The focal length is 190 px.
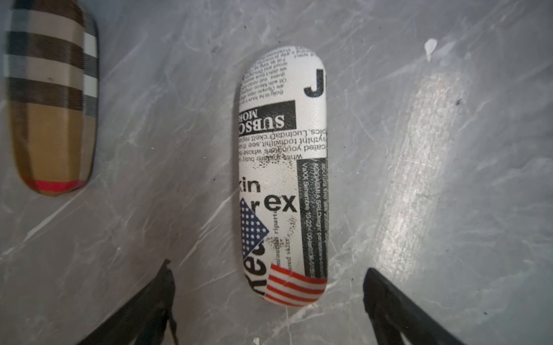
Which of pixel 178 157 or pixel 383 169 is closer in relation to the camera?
pixel 383 169

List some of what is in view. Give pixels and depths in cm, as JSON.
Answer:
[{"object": "white newsprint eyeglass case", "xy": [283, 167], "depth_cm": 11.7}]

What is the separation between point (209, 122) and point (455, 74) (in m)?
0.181

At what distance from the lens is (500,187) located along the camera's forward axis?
0.134 metres

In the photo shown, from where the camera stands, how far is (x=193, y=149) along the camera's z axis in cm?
16.7

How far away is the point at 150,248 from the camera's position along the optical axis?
0.593 ft

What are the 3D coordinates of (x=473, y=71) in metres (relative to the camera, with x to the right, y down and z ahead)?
(0.129, -0.062, 0.131)

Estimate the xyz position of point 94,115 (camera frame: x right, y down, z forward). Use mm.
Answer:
(-170, -50, 176)

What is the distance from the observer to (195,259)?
6.84 inches

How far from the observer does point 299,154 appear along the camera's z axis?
114 millimetres

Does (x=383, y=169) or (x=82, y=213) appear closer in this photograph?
(x=383, y=169)

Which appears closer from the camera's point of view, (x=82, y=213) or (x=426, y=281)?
(x=426, y=281)

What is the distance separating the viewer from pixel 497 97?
0.130 metres

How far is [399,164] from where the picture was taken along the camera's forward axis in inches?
5.60

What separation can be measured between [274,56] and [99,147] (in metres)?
0.188

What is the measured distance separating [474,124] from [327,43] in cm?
11.1

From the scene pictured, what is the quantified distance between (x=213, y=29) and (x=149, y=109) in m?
0.086

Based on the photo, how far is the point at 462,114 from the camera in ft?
0.439
